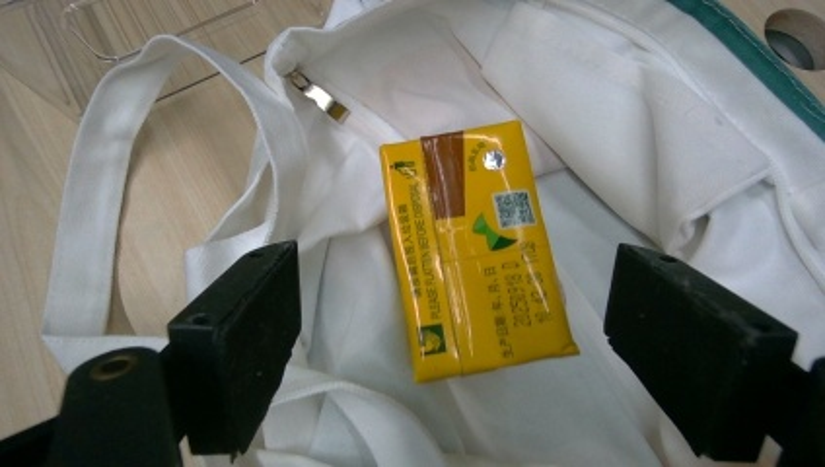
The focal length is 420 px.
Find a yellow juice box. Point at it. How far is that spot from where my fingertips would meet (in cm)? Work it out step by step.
Where the fingertips would meet: pixel (445, 258), depth ≈ 11.2 cm
Yellow juice box: pixel (471, 244), depth ≈ 10.7 cm
Ahead = object depth − fingertip depth = 10.7 − 11.2 = -0.5 cm
Right of the fingertips ≈ 0.6 cm
Down from the fingertips ≈ -0.4 cm
Total distance = √(ahead² + right² + down²) = √((-0.5)² + 0.6² + (-0.4)²) = 0.9 cm
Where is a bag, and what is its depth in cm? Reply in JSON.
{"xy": [678, 158], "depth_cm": 17.9}
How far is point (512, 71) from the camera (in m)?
0.22
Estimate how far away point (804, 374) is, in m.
0.06
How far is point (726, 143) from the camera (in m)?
0.17
